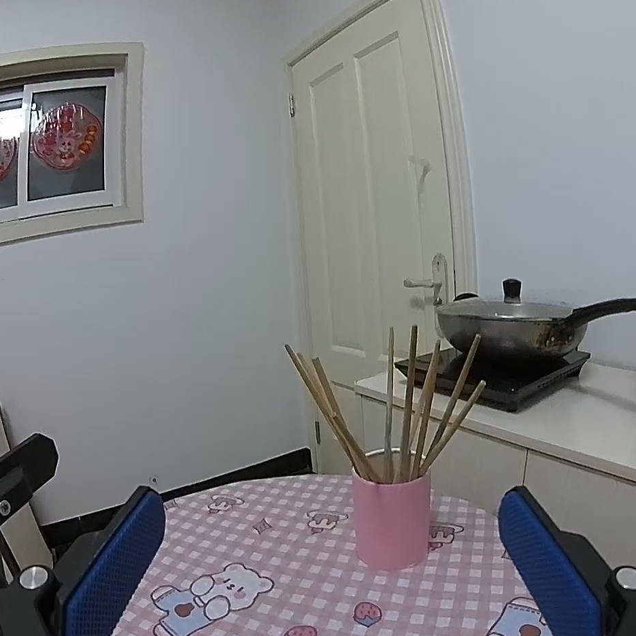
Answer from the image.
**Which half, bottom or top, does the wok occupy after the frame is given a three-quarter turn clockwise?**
top

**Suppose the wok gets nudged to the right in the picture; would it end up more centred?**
no

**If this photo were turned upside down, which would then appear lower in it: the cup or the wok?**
the wok

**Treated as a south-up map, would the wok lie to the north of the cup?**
no

